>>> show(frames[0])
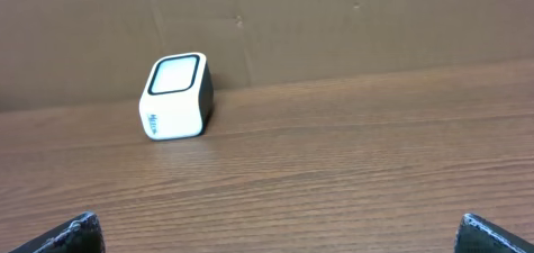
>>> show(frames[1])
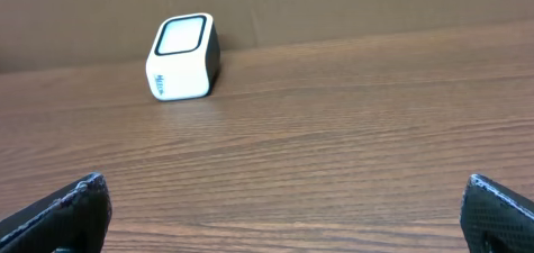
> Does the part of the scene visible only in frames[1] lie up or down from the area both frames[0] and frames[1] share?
down
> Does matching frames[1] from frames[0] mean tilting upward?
no
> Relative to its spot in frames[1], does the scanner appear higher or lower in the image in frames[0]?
lower
